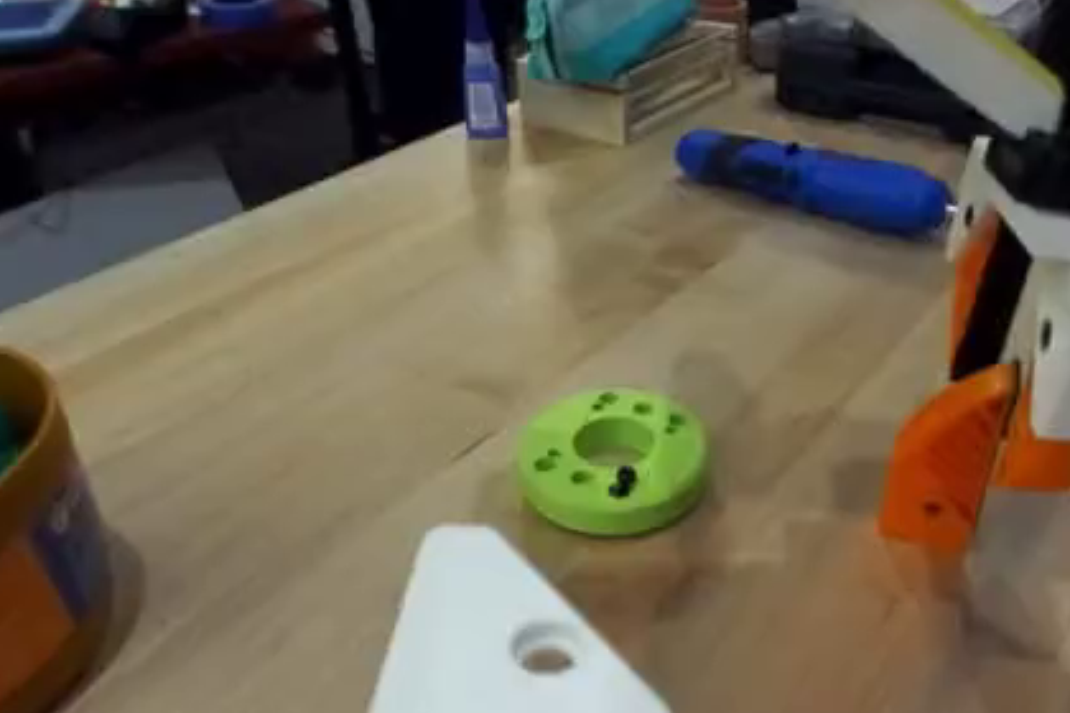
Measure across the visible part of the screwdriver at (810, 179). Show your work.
Real span ≈ 4.6 cm
Endpoints: (804, 213), (817, 148)
Span in pixels = √((817 - 804)² + (213 - 148)²) = 66 px
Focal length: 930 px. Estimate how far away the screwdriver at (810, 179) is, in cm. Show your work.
Depth = focal length · real span / span in pixels = 930 · 4.6 / 66 = 64.8 cm
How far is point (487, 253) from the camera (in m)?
0.622
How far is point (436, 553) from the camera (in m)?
0.126
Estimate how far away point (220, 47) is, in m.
1.394
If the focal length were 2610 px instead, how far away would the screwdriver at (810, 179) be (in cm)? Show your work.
Depth = focal length · real span / span in pixels = 2610 · 4.6 / 66 = 181.9 cm
